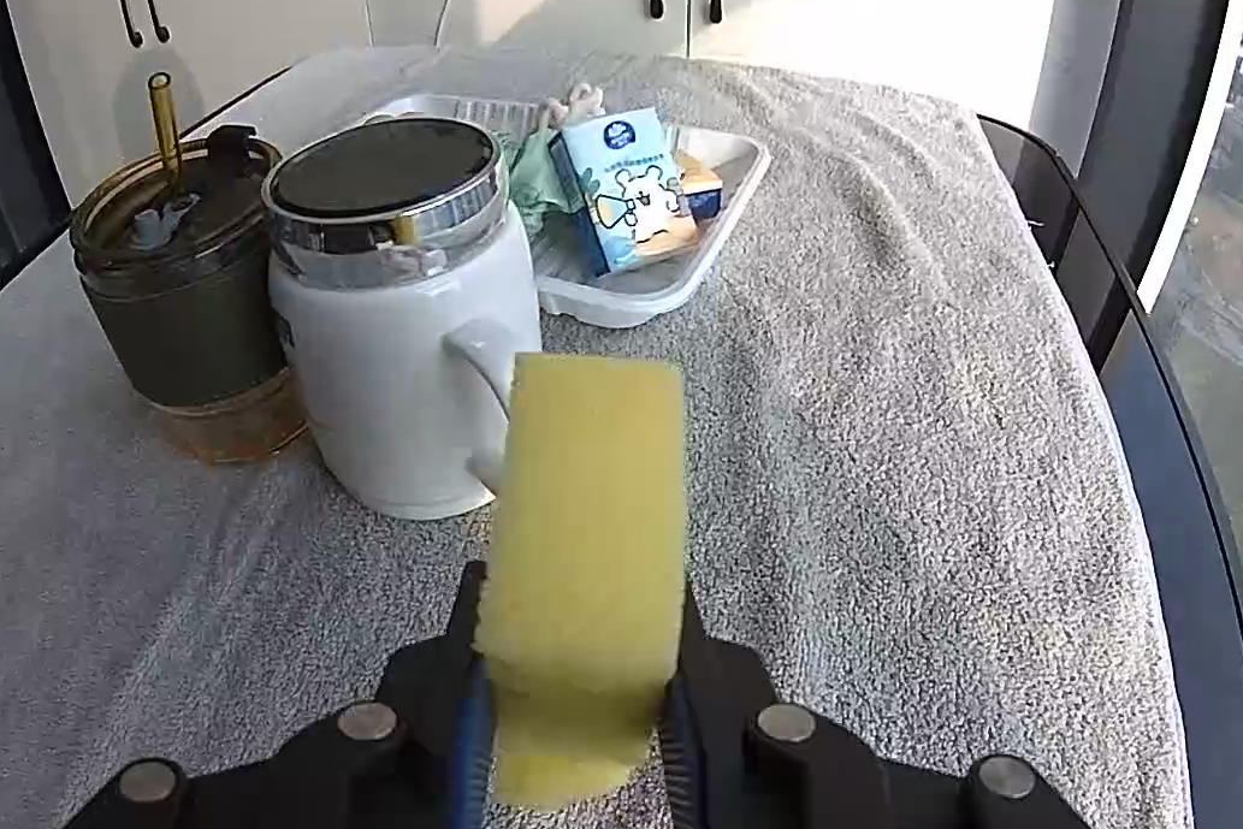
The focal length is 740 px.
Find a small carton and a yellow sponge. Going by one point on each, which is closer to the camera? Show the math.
Small carton: pixel (621, 195), depth ≈ 33.9 cm
Yellow sponge: pixel (585, 526), depth ≈ 9.5 cm
Comparison: 9.5 < 33.9
Closer to the camera: yellow sponge
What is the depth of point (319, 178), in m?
0.203
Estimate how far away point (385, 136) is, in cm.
22.4
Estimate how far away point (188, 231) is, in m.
0.223
